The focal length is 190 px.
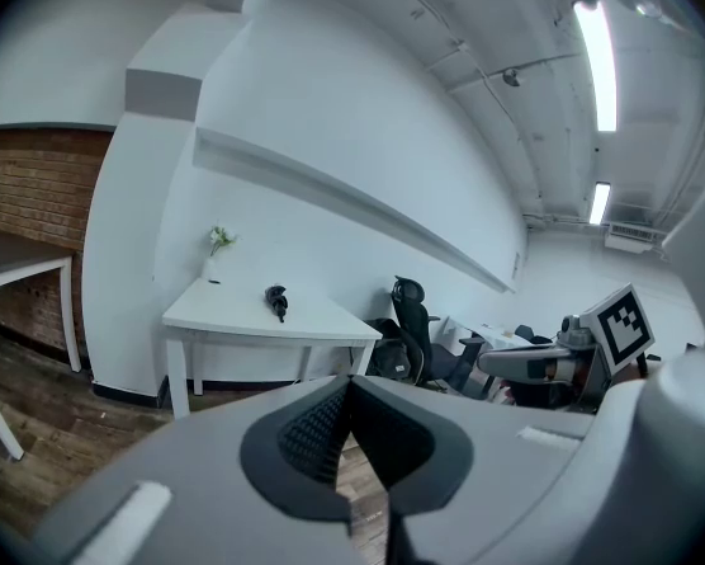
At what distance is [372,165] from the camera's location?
1091 mm

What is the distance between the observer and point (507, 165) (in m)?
2.12

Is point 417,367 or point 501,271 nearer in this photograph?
point 417,367

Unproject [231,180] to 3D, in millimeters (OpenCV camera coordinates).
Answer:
(-642, -542, 842)

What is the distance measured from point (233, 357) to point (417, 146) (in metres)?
1.99

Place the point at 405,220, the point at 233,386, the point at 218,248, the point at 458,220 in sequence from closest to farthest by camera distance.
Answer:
the point at 218,248 < the point at 233,386 < the point at 405,220 < the point at 458,220

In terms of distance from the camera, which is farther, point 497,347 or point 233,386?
point 497,347

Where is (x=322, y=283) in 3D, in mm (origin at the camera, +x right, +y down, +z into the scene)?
(-196, 8, 1249)

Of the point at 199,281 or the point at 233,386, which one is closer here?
the point at 199,281

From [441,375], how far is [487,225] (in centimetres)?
188.6

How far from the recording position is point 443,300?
2031mm

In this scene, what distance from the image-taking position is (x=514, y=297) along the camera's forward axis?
11.700 feet

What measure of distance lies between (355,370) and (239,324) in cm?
56.6

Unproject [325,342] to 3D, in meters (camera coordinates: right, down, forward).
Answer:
(-0.100, 0.222, 0.687)

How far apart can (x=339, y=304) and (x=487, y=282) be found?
100.70 inches

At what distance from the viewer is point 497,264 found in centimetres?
246.8

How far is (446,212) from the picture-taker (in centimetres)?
157.0

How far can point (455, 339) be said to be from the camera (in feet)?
7.88

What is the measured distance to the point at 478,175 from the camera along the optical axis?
5.991ft

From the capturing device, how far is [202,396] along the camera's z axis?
90.2 centimetres

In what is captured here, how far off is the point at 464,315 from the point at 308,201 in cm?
242.1

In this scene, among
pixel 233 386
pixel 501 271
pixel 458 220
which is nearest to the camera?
pixel 233 386

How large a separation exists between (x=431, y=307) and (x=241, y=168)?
199.9 cm
